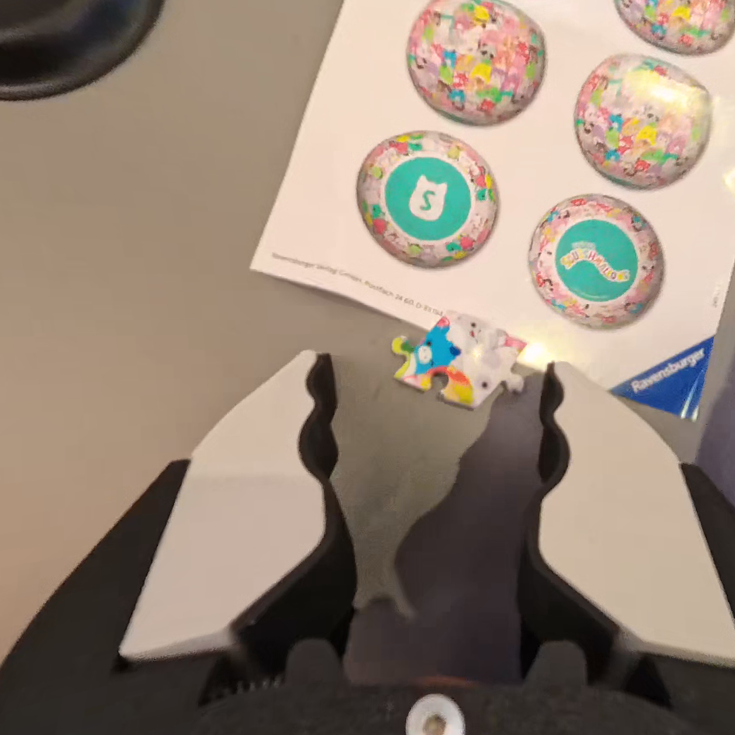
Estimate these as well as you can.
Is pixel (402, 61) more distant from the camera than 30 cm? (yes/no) no
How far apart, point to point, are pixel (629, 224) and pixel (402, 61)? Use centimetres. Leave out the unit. 9.2
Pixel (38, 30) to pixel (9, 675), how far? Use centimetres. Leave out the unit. 17.1
